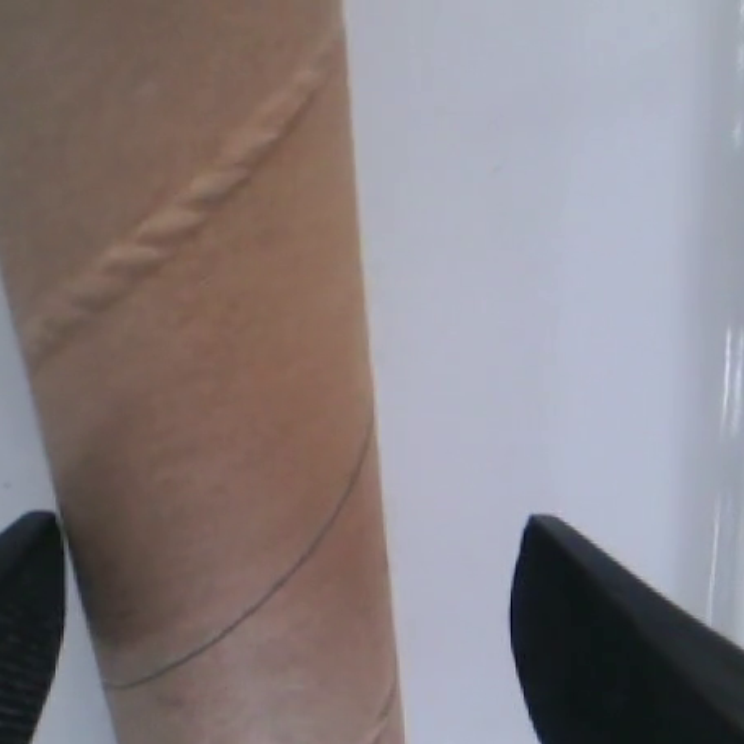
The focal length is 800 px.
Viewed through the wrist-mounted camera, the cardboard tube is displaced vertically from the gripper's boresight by 6 centimeters up.
